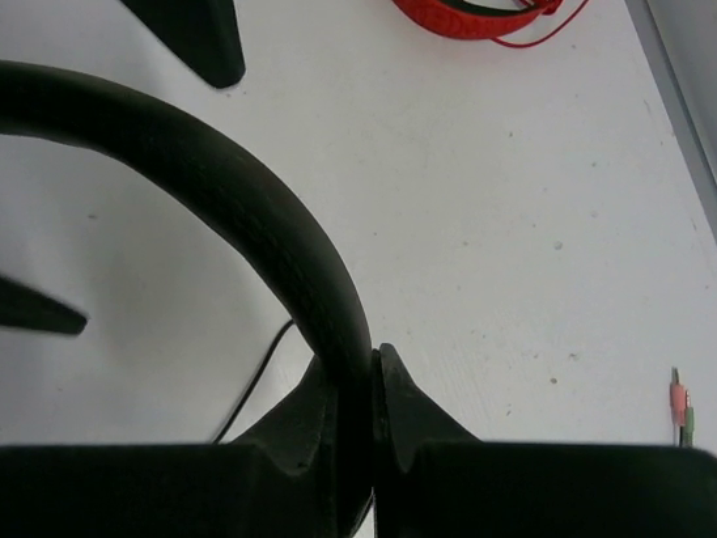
depth gap the point at (551, 241) vs the point at (280, 411): 321mm
estimated depth of the point at (669, 72): 494mm
measured depth of the point at (674, 312): 440mm
the point at (674, 139) z-depth: 467mm
